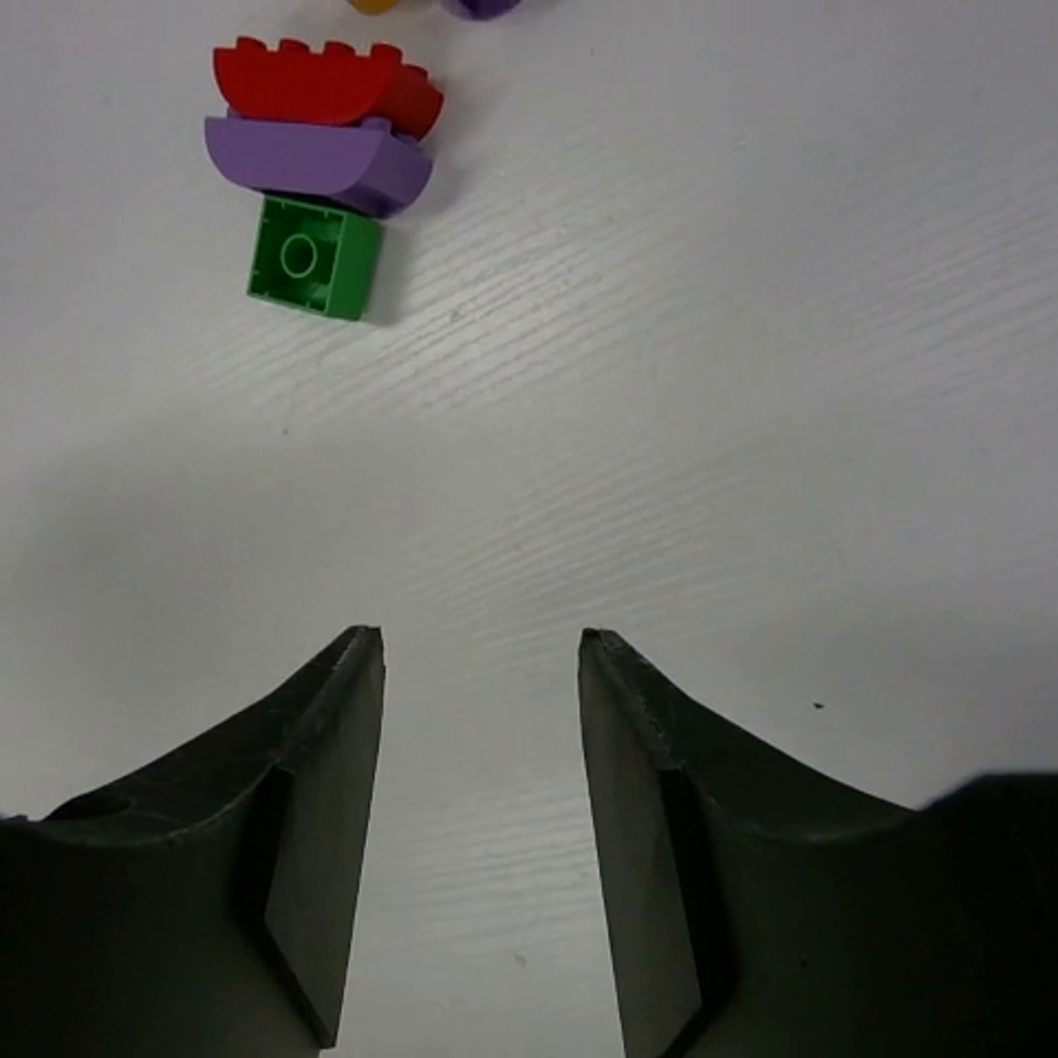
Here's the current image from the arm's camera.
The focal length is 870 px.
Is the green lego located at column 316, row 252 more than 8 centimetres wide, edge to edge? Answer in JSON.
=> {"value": false}
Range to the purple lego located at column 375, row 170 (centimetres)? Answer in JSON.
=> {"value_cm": 24.5}
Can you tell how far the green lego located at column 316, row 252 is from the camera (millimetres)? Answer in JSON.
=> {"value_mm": 262}
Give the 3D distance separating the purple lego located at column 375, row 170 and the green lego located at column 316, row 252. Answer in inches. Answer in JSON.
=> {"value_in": 1.2}
